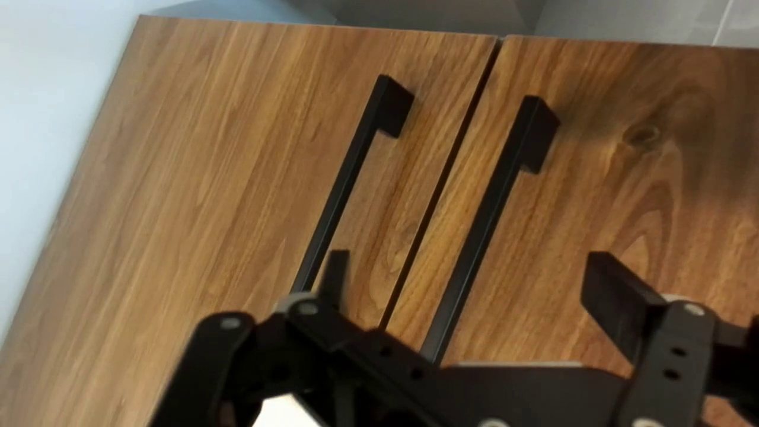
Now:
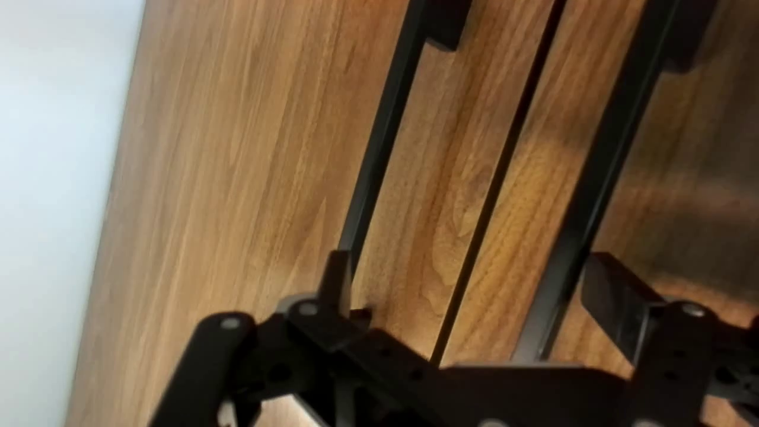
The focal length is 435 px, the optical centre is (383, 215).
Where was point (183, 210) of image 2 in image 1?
[142, 241]
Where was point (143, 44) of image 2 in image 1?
[117, 86]
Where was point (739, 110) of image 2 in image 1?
[563, 200]
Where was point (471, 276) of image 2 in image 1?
[397, 302]
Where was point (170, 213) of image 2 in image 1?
[126, 243]
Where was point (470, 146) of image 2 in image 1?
[403, 206]
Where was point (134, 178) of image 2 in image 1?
[88, 207]
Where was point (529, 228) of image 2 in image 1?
[440, 267]
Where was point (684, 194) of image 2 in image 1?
[533, 249]
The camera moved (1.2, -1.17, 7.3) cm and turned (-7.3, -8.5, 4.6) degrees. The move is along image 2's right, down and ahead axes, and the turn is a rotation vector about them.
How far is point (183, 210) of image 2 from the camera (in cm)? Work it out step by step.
In image 1: (142, 241)
Lens distortion: small
With the camera's turn undone = (142, 241) rotated by (7.3, 8.5, -4.6) degrees = (221, 201)
Shift in x = 221 - 183 = 38 px
Pixels from centre = 221 - 383 = -162 px
Depth = (focal length * move right - pixels from centre * move ahead) / shift = (435 * 1.2 - (-162) * 7.3) / 38 = (522 - (-1182.6)) / 38 = 1704.6 / 38 = 44.9 cm
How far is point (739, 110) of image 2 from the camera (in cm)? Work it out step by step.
In image 1: (563, 200)
Lens distortion: small
With the camera's turn undone = (563, 200) rotated by (7.3, 8.5, -4.6) degrees = (643, 122)
Shift in x = 643 - 739 = -96 px
Pixels from centre = 643 - 383 = 260 px
Depth = (focal length * move right - pixels from centre * move ahead) / shift = (435 * 1.2 - 260 * 7.3) / (-96) = (522 - 1898) / (-96) = -1376 / (-96) = 14.3 cm
